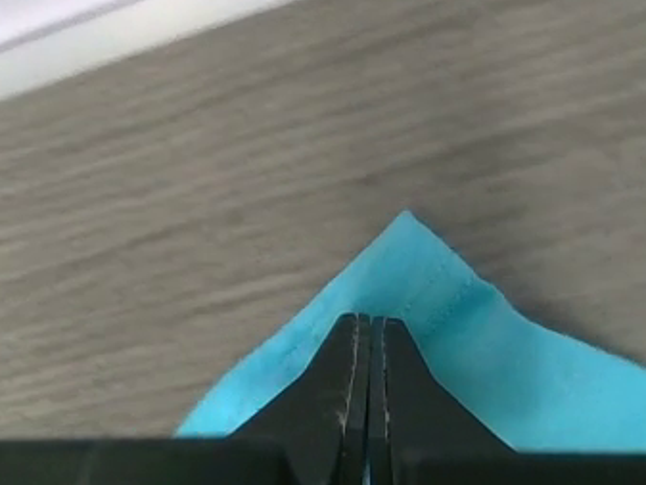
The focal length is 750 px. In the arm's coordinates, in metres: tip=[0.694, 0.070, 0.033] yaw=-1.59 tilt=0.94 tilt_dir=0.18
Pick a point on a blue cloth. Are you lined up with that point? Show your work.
Blue cloth: pixel (549, 392)
Spot straight below the gripper: (376, 335)
Error right in the picture ~ 0.034 m
Error up in the picture ~ -0.010 m
Picture right, in the arm's axes = (cos(yaw), sin(yaw)) = (cos(-1.59), sin(-1.59)) = (-0.019, -1.000)
Picture up, in the arm's axes = (-sin(yaw), cos(yaw)) = (1.000, -0.019)
Move = error right * picture right + error up * picture up = 0.034 * (-0.019, -1.000) + (-0.010) * (1.000, -0.019) = (-0.011, -0.034) m
New position = tip + move = (0.694, 0.070) + (-0.011, -0.034) = (0.683, 0.036) m
Distance to move = sqrt((-0.011)**2 + (-0.034)**2) = 0.036 m
Lined up (within 0.02 m)? 0.036 >= 0.02, so no
